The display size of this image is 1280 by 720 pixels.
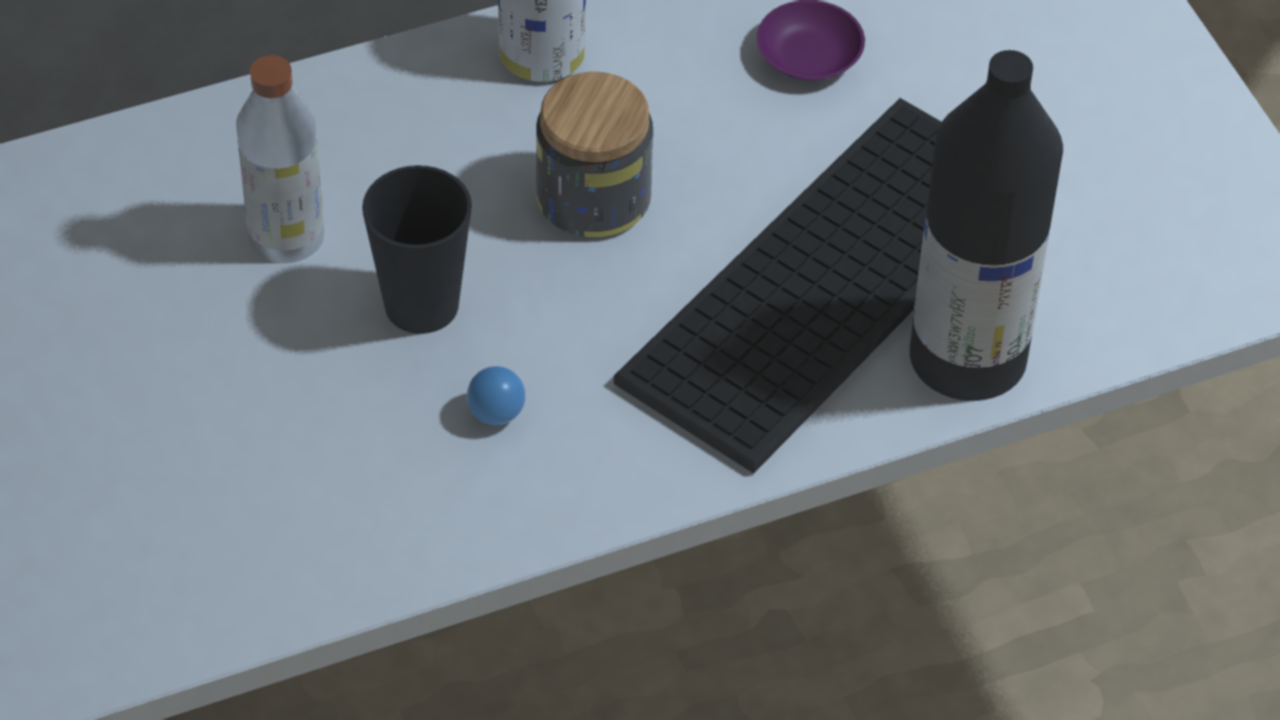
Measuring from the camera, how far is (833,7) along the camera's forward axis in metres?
2.768

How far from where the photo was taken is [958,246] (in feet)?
7.949

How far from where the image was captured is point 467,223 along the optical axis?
2.501m

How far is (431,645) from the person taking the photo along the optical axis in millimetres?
3147

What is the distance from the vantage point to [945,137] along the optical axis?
2.383m

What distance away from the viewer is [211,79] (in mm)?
2960

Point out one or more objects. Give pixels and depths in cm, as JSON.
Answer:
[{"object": "bowl", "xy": [810, 39], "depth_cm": 276.7}, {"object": "cup", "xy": [418, 244], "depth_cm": 258.5}]

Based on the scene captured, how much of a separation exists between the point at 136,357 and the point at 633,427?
371 millimetres

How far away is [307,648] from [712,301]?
1.356 ft

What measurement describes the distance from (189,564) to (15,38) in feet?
1.951

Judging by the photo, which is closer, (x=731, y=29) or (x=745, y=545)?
(x=731, y=29)

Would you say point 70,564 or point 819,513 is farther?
point 819,513

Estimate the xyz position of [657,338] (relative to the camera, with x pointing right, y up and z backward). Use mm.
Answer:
(13, 16, -2562)

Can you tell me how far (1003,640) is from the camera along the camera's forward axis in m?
3.161

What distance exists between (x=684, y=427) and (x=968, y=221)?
0.273 meters

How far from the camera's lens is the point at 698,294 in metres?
2.589

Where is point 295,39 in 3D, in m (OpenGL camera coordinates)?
(-0.294, 0.273, -2.964)

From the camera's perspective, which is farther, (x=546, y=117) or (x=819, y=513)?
(x=819, y=513)
